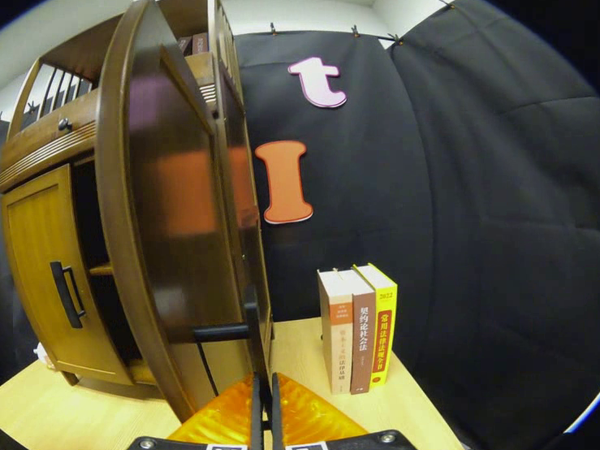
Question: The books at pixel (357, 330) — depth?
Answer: The books at pixel (357, 330) sits about 457 mm away.

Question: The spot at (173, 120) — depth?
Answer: The spot at (173, 120) sits about 168 mm away.

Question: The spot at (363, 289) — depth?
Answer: The spot at (363, 289) sits about 474 mm away.

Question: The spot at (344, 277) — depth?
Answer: The spot at (344, 277) sits about 569 mm away.

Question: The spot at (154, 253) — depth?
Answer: The spot at (154, 253) sits about 118 mm away.

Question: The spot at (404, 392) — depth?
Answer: The spot at (404, 392) sits about 447 mm away.

